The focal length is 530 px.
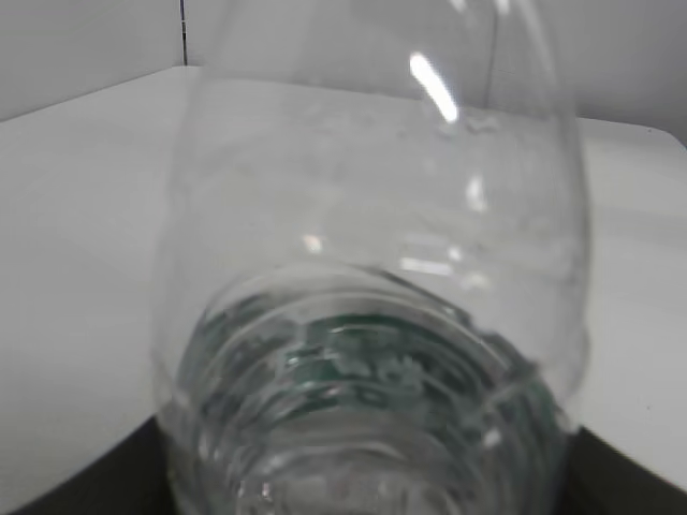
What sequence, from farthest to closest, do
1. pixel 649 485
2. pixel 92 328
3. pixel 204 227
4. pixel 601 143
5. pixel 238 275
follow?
pixel 601 143 > pixel 204 227 > pixel 238 275 > pixel 92 328 > pixel 649 485

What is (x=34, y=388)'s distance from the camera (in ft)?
0.661

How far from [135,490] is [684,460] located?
0.202m

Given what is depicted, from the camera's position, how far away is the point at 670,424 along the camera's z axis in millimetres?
211

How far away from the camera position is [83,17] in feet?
1.707

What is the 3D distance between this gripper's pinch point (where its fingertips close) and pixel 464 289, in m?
0.179

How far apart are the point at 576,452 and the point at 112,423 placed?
16.5 centimetres

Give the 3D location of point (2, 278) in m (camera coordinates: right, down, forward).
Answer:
(-0.167, 0.019, 0.261)

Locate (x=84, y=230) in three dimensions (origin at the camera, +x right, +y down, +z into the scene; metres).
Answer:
(-0.150, -0.006, 0.308)

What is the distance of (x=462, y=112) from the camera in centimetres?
56.1

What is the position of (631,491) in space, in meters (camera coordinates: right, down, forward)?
(0.038, 0.033, 0.070)

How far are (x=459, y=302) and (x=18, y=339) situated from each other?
0.670 ft

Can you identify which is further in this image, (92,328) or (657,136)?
(657,136)

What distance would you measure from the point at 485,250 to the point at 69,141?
0.334 metres

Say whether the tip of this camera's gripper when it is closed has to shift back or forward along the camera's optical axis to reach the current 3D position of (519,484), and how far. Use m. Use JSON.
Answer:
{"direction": "back", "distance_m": 0.029}

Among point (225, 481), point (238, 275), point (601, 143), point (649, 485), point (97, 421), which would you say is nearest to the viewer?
point (649, 485)

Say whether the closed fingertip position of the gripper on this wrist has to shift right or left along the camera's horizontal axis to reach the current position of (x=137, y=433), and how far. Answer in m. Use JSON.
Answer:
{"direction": "left", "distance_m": 0.036}

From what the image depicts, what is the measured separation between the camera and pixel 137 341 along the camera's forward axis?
0.750 ft

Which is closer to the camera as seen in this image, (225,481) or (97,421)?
(225,481)

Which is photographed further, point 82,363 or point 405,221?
point 405,221

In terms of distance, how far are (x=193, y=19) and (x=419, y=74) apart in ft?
1.009

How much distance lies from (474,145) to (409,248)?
203mm

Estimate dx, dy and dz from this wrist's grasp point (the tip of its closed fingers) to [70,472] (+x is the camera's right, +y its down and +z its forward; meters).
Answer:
(-0.091, 0.040, 0.052)

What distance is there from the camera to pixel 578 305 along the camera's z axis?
282mm

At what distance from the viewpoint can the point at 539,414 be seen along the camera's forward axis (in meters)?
0.092

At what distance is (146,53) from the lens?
0.623 m

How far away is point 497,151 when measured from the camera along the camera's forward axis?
47.6 centimetres
